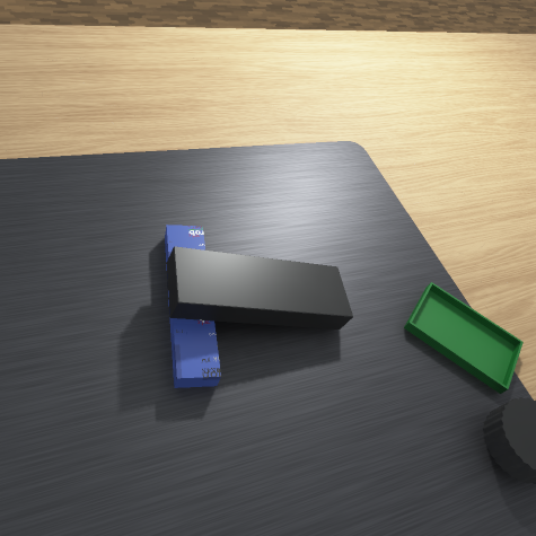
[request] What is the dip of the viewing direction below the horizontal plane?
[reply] 50°
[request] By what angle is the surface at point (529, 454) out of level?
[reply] 0°
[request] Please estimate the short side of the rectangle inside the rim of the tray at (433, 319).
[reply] 0.055 m
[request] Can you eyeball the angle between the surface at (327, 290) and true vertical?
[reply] 81°
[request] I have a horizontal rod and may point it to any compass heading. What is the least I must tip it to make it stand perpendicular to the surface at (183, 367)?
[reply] 90°
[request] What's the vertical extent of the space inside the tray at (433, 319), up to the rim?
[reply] 0.008 m
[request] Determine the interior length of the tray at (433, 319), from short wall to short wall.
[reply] 0.090 m
